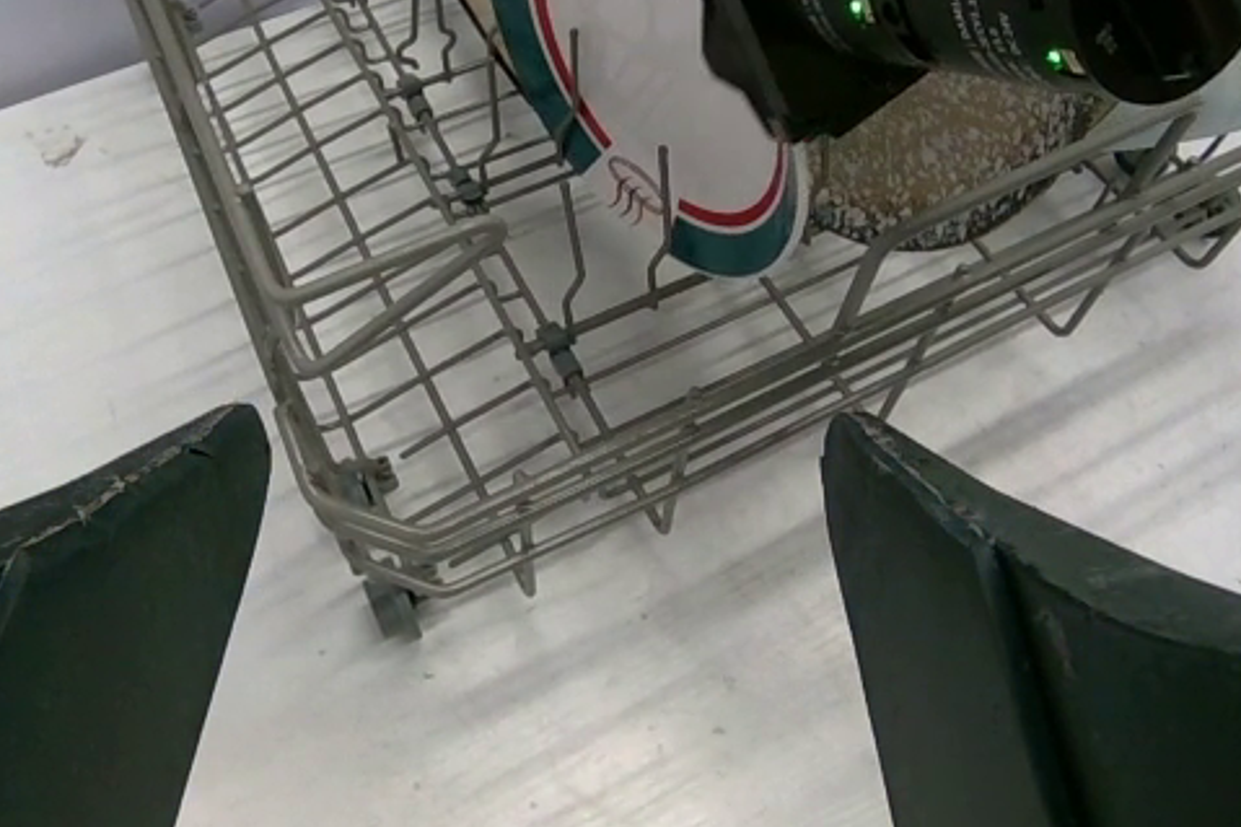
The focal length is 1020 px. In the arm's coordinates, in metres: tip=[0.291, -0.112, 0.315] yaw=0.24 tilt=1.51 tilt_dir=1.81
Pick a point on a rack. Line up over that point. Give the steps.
Rack: at (501, 384)
Spot straight below the gripper: (561, 819)
Offset right in the picture ≈ -0.032 m
Offset up in the picture ≈ 0.194 m
Picture right, in the arm's axes = (cos(yaw), sin(yaw)) = (cos(0.24), sin(0.24)) = (0.971, 0.238)
Picture up, in the arm's axes = (-sin(yaw), cos(yaw)) = (-0.238, 0.971)
Move = offset right × picture right + offset up × picture up = -0.032 × (0.971, 0.238) + 0.194 × (-0.238, 0.971) = (-0.077, 0.181) m
Target = tip + move = (0.291, -0.112) + (-0.077, 0.181) = (0.214, 0.069) m
Length of the move = √((-0.077)² + 0.181²) = 0.197 m
Lined up to begin with (within 0.02 m)? 0.197 ≥ 0.02, so no
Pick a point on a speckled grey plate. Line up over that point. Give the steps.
Speckled grey plate: at (954, 133)
Spot straight below the gripper: (561, 819)
Offset right in the picture ≈ 0.166 m
Offset up in the picture ≈ 0.244 m
Picture right, in the arm's axes = (cos(yaw), sin(yaw)) = (cos(0.24), sin(0.24)) = (0.971, 0.238)
Picture up, in the arm's axes = (-sin(yaw), cos(yaw)) = (-0.238, 0.971)
Move = offset right × picture right + offset up × picture up = 0.166 × (0.971, 0.238) + 0.244 × (-0.238, 0.971) = (0.103, 0.276) m
Target = tip + move = (0.291, -0.112) + (0.103, 0.276) = (0.394, 0.164) m
Length of the move = √(0.103² + 0.276²) = 0.295 m
Lined up to begin with (within 0.02 m)? 0.295 ≥ 0.02, so no
